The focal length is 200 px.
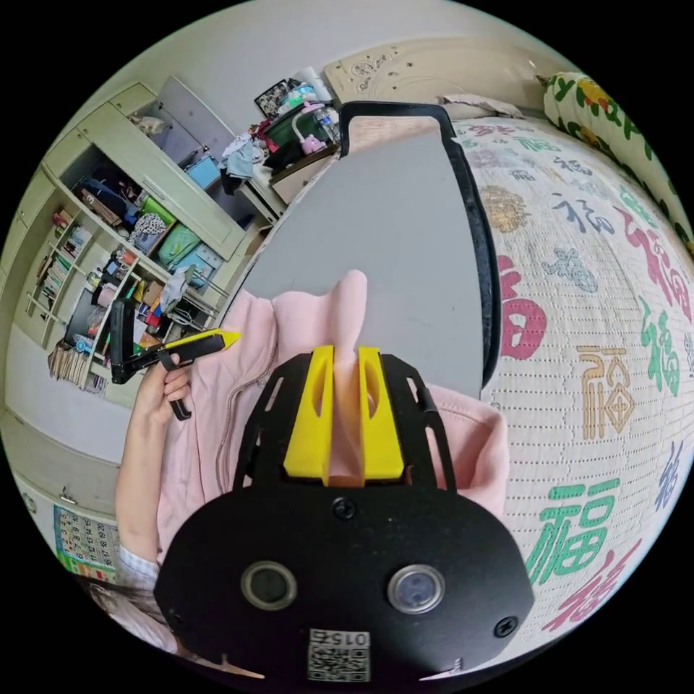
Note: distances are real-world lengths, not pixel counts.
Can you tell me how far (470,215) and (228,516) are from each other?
36.7cm

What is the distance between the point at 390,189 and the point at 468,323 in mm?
359

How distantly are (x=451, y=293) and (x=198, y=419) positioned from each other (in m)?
0.382

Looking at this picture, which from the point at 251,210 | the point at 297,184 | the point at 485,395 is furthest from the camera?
the point at 251,210

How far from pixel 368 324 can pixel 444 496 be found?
0.181m

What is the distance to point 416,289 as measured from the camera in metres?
0.212

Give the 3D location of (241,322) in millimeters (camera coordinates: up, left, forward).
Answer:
(41, 161, 279)

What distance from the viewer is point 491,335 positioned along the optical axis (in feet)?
0.520

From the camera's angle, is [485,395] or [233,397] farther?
[233,397]

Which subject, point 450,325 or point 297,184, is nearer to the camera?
point 450,325

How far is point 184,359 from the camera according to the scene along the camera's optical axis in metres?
0.234

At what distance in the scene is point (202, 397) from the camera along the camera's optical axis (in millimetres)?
261

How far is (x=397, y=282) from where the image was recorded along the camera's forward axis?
22.7cm

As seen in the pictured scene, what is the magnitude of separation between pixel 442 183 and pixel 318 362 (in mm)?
416

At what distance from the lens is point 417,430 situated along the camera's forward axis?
2.75 inches

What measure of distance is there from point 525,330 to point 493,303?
0.042 m

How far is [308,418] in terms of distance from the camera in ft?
0.245

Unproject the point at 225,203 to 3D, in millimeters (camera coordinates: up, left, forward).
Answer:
(1653, 1386, 1698)

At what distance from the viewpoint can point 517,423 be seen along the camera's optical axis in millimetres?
125

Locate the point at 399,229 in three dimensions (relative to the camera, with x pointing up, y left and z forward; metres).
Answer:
(0.182, -0.077, 0.272)

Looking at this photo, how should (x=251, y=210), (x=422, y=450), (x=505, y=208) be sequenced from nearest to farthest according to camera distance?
(x=422, y=450) < (x=505, y=208) < (x=251, y=210)

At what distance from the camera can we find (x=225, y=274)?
1782mm

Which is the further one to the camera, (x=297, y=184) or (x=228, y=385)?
(x=297, y=184)
